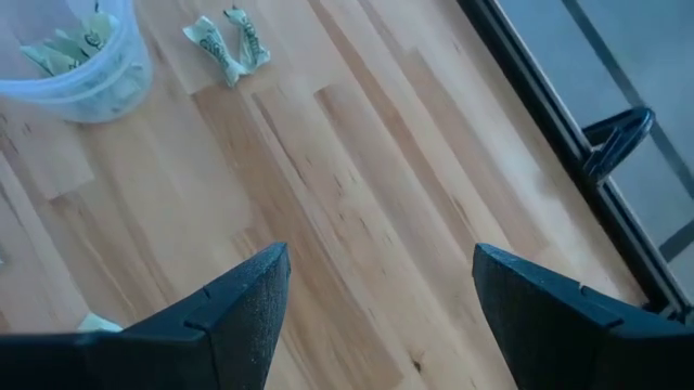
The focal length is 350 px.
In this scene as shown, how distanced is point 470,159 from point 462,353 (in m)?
0.172

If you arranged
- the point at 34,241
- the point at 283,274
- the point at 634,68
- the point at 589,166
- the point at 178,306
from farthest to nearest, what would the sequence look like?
the point at 634,68
the point at 589,166
the point at 34,241
the point at 283,274
the point at 178,306

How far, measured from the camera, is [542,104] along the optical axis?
13.42 inches

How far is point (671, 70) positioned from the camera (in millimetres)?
1621

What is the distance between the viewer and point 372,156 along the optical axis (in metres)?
0.309

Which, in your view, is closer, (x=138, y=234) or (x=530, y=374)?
(x=530, y=374)

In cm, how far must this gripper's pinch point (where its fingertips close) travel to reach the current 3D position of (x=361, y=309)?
19.1

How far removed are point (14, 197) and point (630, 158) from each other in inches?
74.17

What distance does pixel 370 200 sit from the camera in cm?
30.2

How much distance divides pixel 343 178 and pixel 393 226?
0.196ft

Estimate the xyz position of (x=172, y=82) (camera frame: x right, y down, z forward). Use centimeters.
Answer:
(-14.8, -9.3, 28.4)

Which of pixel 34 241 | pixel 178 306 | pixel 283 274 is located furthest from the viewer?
pixel 34 241

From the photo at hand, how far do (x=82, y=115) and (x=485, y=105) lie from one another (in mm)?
335

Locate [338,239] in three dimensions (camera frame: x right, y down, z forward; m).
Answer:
(-0.013, 0.036, 0.291)

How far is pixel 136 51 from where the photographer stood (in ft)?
0.757

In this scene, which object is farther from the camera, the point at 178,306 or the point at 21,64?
the point at 21,64

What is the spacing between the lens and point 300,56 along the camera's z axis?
311 millimetres

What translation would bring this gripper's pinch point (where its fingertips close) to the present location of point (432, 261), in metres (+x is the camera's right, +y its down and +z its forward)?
(0.056, 0.038, 0.195)

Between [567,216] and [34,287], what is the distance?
0.444 metres

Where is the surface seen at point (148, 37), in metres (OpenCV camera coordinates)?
(-0.170, -0.131, 0.286)

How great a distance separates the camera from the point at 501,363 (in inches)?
11.90

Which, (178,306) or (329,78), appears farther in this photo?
(329,78)

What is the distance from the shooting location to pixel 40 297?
0.240 metres

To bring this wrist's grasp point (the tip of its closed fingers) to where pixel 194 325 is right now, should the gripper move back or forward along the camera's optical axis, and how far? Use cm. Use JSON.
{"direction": "back", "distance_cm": 5.0}

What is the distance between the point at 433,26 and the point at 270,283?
0.335 meters

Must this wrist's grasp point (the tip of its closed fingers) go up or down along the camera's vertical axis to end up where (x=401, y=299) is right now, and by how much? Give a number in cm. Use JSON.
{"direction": "down", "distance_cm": 6.8}

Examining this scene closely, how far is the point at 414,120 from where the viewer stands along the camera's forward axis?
324mm
